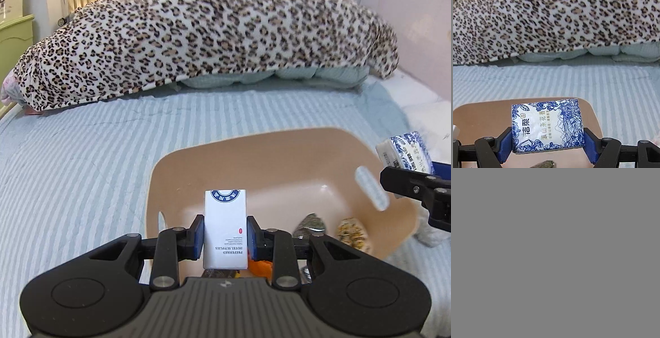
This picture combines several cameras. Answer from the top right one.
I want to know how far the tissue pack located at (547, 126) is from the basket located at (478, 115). 27.4 cm
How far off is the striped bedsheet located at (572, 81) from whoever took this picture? 57.6 cm
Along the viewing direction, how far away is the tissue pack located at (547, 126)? 12.7 cm
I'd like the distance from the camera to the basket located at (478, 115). 34.0 cm
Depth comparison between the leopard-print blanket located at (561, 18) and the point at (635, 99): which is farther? the leopard-print blanket located at (561, 18)
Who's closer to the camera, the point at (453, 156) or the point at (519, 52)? the point at (453, 156)
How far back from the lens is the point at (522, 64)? 69.8 cm
